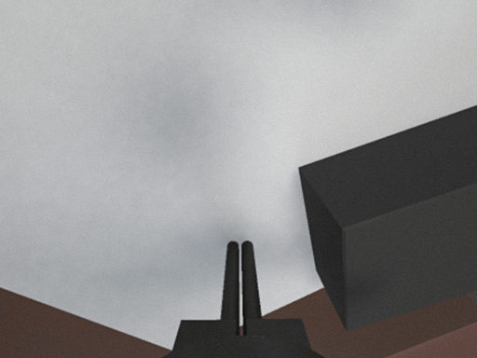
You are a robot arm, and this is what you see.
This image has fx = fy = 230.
how far ahead of the gripper tips is the point at x=211, y=247 along its axis
Roughly is fine.
7 millimeters.
Relative to my gripper, is the box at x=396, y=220 on the left or the right?
[1] left
[2] right
[2]
How far must the arm move sideways so the gripper is aligned with the point at x=197, y=297?
[1] left by 28 millimeters
[2] right by 28 millimeters
[1]
The point at x=279, y=256 sits on which side of the fingers, left or right?
[1] right
[2] left
[1]
